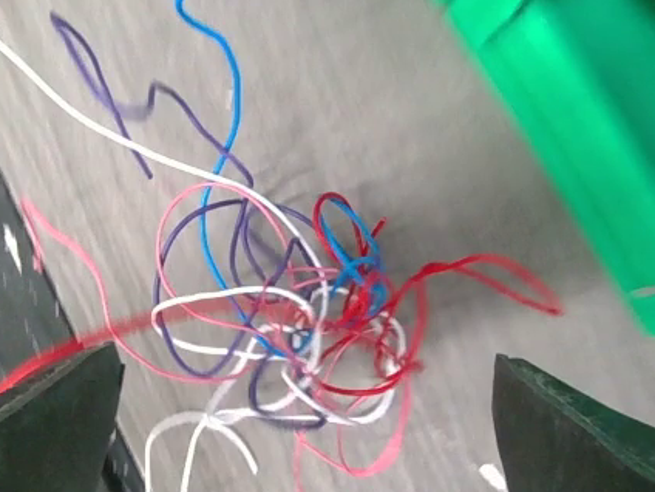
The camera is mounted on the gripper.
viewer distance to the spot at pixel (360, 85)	0.249 meters
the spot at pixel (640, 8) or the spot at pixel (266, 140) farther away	the spot at pixel (266, 140)
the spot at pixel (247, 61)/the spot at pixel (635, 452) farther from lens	the spot at pixel (247, 61)
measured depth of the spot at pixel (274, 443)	0.281 meters
